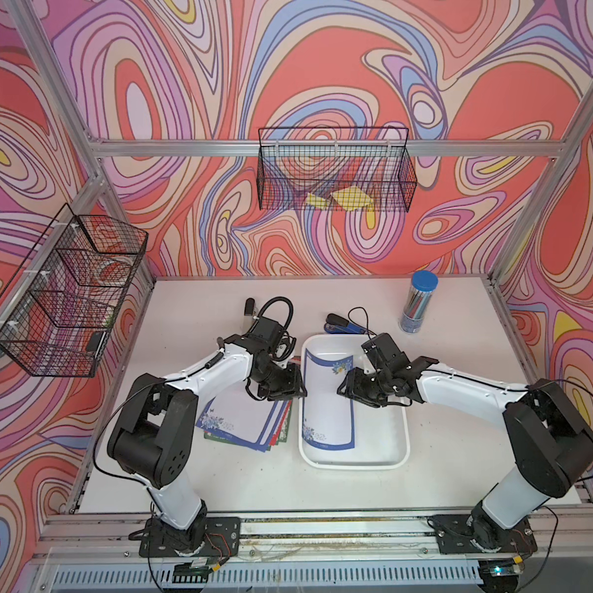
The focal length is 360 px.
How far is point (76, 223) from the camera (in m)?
0.833
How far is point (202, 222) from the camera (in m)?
1.105
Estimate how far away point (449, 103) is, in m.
0.864
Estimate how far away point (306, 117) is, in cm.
88.9
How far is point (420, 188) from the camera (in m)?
1.032
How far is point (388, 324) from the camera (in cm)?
109.7
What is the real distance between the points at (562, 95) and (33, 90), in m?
1.161
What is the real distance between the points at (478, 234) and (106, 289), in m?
1.076
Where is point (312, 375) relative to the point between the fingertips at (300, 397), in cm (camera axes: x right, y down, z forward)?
3.2, -3.6, 9.4
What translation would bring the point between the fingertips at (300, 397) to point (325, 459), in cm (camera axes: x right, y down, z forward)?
6.1, 14.3, -2.4
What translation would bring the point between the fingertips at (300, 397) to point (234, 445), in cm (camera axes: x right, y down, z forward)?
-15.6, 11.2, -1.8
